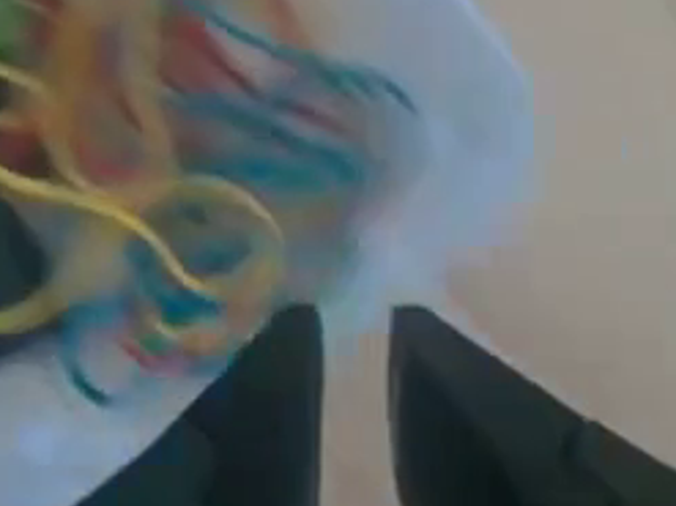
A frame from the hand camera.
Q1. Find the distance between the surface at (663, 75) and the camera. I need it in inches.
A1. That's 9.2 in.

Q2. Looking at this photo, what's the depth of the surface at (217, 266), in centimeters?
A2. 21.2 cm.

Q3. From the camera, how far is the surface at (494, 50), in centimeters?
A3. Roughly 23.7 cm.

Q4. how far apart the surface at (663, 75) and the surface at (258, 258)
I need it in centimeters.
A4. Around 11.6 cm, point to point.

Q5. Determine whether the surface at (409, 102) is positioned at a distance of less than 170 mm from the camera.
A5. no

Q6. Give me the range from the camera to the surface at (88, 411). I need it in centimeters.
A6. About 23.1 cm from the camera.

